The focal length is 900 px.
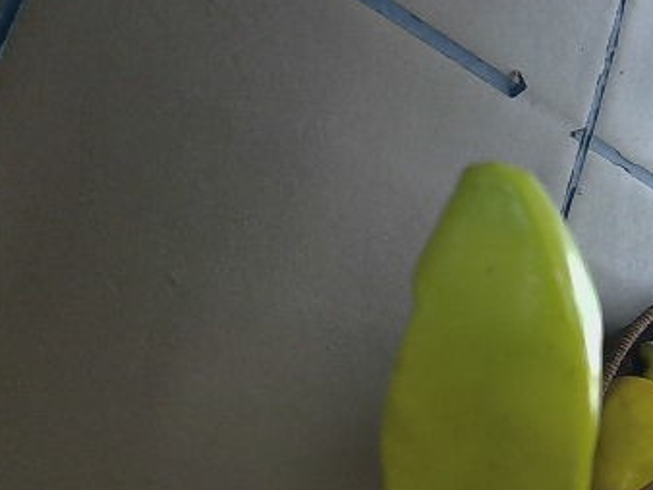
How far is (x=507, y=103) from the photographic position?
54.3cm

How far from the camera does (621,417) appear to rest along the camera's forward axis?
588 mm

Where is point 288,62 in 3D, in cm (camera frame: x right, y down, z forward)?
(-1.8, -8.7, 42.5)

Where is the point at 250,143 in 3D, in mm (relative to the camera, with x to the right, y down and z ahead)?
(-35, -47, 419)

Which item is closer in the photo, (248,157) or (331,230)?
(248,157)

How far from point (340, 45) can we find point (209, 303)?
0.143 metres

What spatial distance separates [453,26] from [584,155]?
166 mm

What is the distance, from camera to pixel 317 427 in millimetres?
480

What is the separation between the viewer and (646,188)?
2.211 feet

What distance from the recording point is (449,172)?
51.8 centimetres

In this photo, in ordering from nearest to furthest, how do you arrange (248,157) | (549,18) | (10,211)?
(10,211), (248,157), (549,18)

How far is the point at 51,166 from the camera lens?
35.7 centimetres

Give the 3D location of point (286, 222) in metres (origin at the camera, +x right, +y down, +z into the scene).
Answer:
(-0.019, -0.011, 0.442)

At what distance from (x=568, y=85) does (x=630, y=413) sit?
8.70 inches

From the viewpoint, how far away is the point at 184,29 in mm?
385

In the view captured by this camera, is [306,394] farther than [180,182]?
Yes

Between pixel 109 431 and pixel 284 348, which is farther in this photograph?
pixel 284 348

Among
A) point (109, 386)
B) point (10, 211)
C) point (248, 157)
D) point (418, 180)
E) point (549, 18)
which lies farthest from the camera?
point (549, 18)

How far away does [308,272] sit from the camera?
17.99 inches

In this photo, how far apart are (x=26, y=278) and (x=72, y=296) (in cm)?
2.1

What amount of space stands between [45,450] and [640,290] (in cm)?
48.1

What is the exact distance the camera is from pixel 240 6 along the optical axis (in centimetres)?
40.1

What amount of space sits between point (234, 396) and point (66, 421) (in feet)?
0.278
